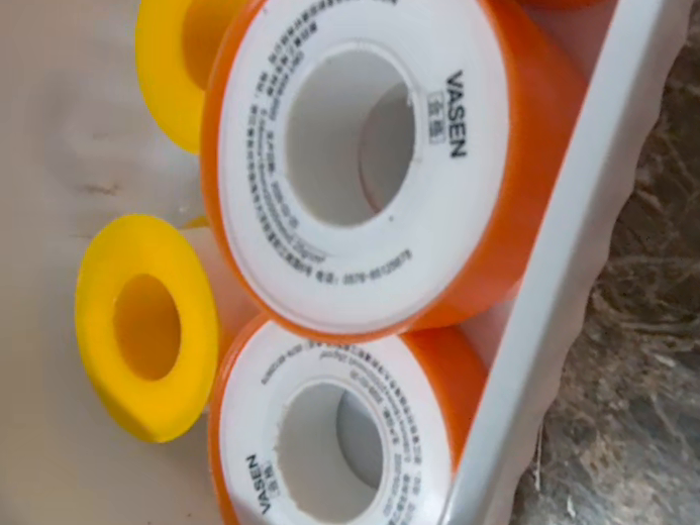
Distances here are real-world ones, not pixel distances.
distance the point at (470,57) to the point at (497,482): 0.06 m
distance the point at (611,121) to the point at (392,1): 0.05 m
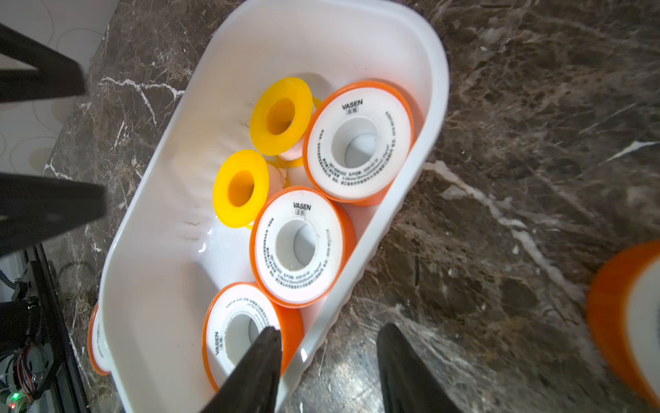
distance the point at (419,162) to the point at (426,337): 0.10 m
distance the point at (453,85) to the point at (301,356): 0.17 m
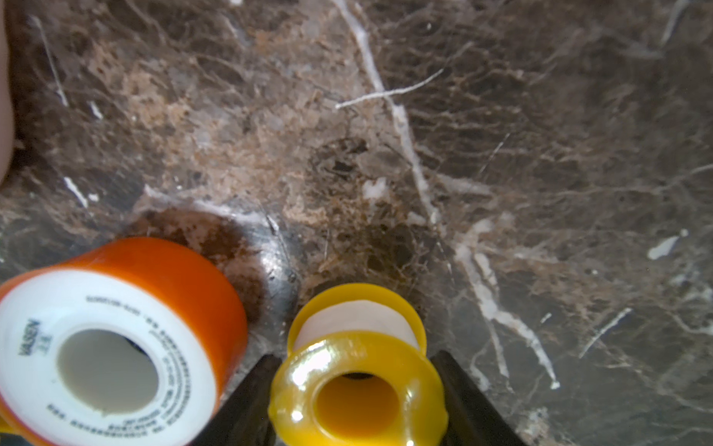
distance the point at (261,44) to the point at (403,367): 0.10 m
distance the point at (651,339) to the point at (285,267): 0.16 m
